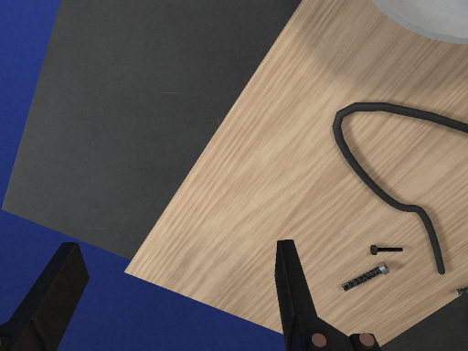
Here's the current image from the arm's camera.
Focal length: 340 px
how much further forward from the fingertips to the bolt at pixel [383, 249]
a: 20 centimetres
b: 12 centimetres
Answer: b
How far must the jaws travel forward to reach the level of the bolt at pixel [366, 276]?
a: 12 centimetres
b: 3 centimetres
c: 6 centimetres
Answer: a
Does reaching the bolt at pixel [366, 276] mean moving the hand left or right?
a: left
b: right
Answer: b
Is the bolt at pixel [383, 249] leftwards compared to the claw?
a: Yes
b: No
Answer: b
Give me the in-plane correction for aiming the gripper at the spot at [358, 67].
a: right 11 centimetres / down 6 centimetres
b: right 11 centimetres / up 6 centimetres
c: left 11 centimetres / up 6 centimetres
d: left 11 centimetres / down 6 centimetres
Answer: b
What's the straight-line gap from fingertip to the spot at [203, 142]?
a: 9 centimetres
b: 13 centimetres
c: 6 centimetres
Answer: b
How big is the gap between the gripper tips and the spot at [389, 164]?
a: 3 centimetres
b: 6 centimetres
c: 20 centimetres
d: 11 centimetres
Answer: c
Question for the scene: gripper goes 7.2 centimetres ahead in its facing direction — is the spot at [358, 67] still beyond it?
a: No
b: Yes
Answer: b
